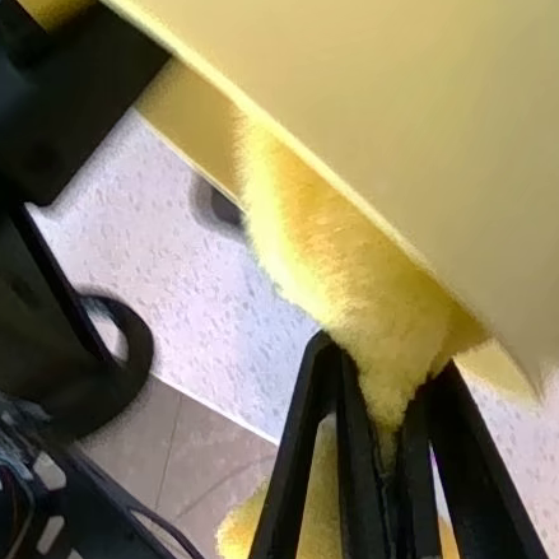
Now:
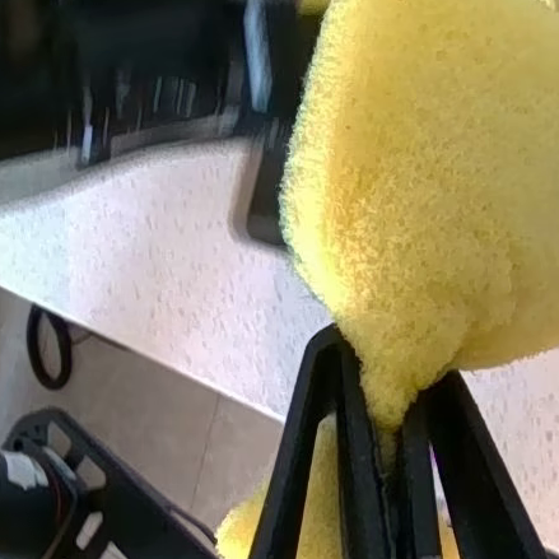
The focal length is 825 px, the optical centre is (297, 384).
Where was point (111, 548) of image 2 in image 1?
[74, 555]
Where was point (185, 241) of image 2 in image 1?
[142, 219]
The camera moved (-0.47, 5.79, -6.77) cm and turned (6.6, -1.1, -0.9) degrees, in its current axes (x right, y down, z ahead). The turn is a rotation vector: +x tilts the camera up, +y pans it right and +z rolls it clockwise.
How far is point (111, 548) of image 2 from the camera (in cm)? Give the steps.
Match in image 1: (74, 555)
Lens distortion: small
Without the rotation = (74, 555) rotated by (-6.6, 1.1, 0.9) degrees = (81, 652)
Parallax in y = 652 - 548 = 104 px
Pixels from centre = 652 - 384 = 268 px
Depth = (focal length * move down - pixels from centre * move ahead) / parallax = (825 * 5.79 - 268 * (-6.77)) / 104 = (4776.75 - (-1814.36)) / 104 = 6591.11 / 104 = 63.4 cm
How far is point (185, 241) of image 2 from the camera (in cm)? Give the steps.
Match in image 1: (142, 219)
Lens distortion: small
Without the rotation = (142, 219) rotated by (-6.6, 1.1, 0.9) degrees = (163, 314)
Parallax in y = 314 - 241 = 73 px
Pixels from centre = 314 - 384 = -70 px
Depth = (focal length * move down - pixels from centre * move ahead) / parallax = (825 * 5.79 - (-70) * (-6.77)) / 73 = (4776.75 - 473.9) / 73 = 4302.85 / 73 = 58.9 cm
